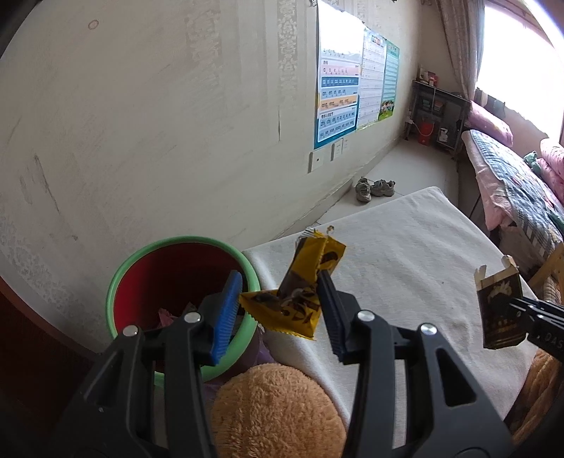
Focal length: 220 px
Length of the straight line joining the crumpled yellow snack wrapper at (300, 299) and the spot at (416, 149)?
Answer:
around 2428 millimeters
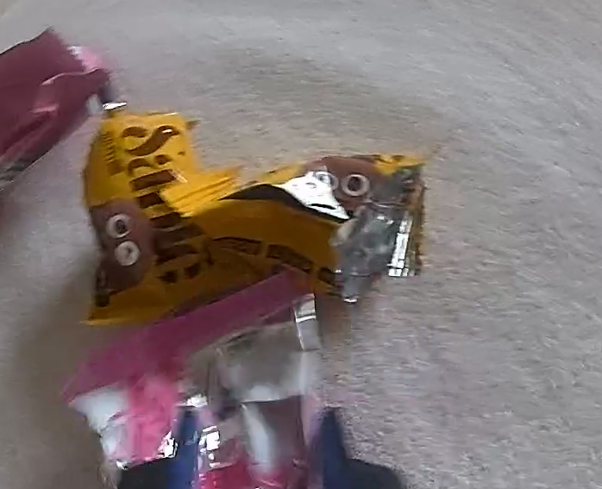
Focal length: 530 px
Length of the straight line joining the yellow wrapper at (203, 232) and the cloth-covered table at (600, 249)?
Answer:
around 121 millimeters
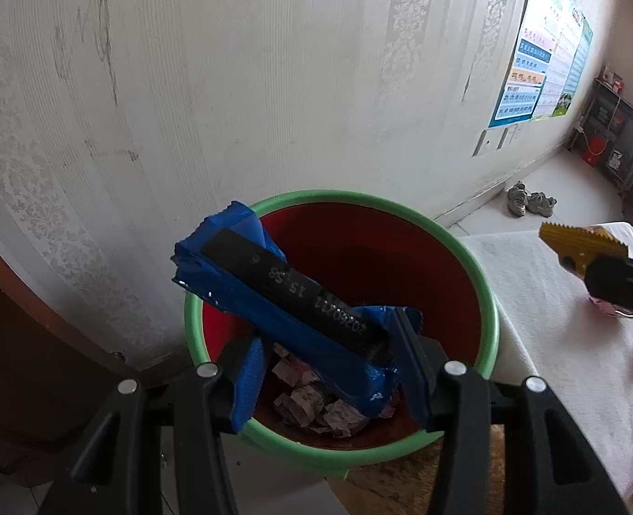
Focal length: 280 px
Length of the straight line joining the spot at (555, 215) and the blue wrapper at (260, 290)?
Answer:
around 1521 millimeters
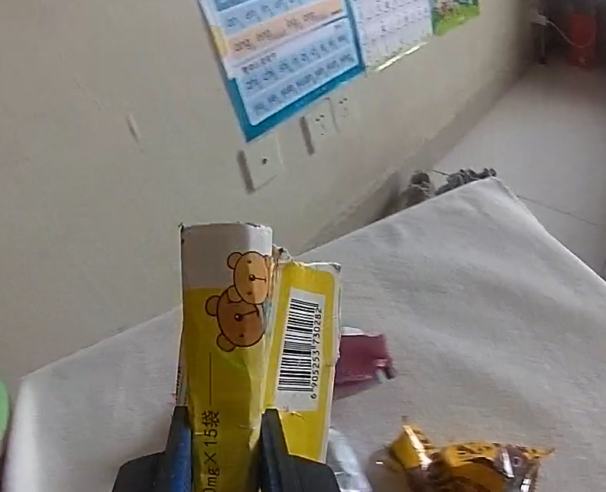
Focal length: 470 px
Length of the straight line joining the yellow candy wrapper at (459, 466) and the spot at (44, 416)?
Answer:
around 349 millimeters
